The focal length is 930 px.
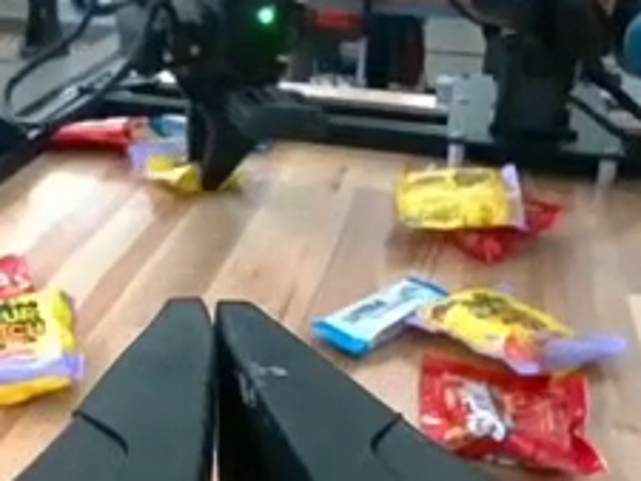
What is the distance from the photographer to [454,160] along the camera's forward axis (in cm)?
73.7

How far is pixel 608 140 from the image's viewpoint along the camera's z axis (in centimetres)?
74.5

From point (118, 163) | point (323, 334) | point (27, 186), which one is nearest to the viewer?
point (323, 334)

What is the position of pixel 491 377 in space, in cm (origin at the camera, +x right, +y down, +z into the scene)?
(7.6, 6.3, 45.8)

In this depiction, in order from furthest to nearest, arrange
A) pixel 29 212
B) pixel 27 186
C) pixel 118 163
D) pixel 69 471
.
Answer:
pixel 118 163 > pixel 27 186 > pixel 29 212 > pixel 69 471

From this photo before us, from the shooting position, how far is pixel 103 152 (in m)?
0.716

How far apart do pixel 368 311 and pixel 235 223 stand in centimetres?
14.8

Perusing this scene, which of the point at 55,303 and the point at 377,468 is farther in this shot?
the point at 55,303

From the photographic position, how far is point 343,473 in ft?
0.222

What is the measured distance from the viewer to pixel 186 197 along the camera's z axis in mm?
641

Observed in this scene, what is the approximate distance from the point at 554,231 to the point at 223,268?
0.226 m

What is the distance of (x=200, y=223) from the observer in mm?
606

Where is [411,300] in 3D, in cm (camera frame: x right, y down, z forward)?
(4.5, 3.1, 51.1)

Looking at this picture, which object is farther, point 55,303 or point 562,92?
point 562,92

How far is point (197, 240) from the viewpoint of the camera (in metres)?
0.578

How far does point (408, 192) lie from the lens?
2.077 feet

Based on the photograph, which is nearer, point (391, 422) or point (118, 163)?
point (391, 422)

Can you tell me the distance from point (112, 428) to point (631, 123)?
786 millimetres

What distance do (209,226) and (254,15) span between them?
13.9cm

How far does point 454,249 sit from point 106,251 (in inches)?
8.48

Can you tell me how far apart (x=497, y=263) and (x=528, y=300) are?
4.6 cm

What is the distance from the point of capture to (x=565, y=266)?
0.589m

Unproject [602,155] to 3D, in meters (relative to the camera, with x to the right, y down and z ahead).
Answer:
(0.201, -0.064, 0.727)
